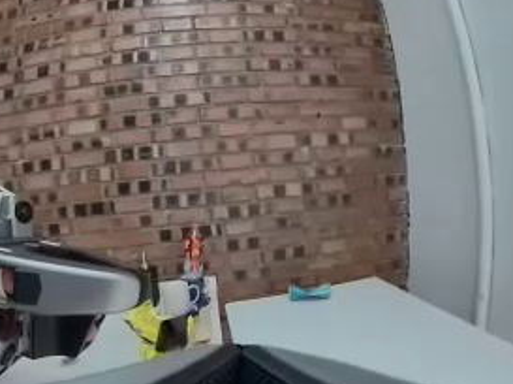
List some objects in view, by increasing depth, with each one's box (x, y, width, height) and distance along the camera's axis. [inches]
yellow cloth: [126, 303, 71, 57], 29.0 in
white cup: [158, 279, 43, 39], 33.8 in
red bottle: [182, 226, 21, 53], 35.6 in

